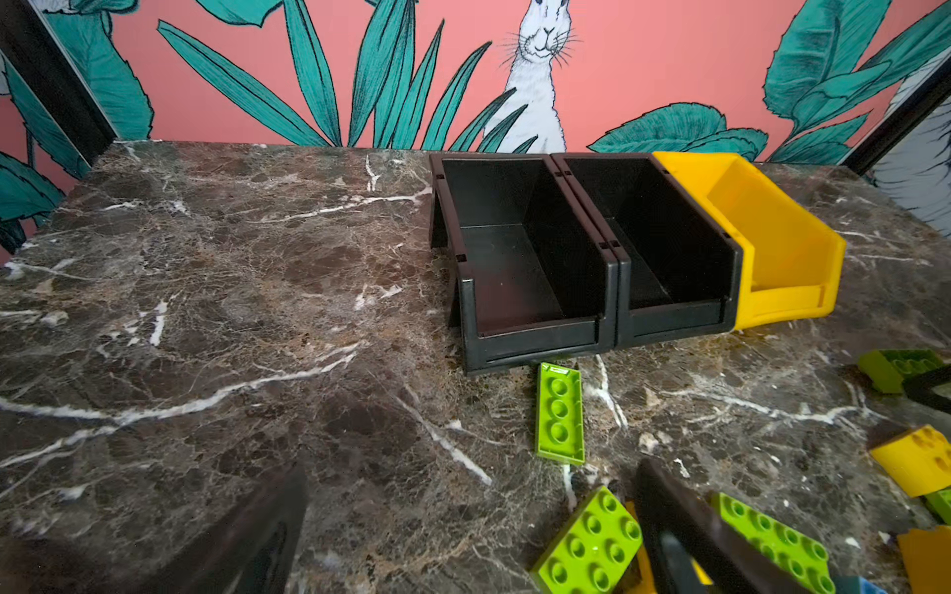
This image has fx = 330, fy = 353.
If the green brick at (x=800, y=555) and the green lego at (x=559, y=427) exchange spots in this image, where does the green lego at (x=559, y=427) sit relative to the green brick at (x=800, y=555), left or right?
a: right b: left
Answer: a
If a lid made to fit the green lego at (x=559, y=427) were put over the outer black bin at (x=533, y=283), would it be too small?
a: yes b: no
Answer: a
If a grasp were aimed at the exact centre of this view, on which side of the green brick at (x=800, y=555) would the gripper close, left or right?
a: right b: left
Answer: b
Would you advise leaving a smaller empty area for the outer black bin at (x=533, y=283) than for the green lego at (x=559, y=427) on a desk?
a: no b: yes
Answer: a
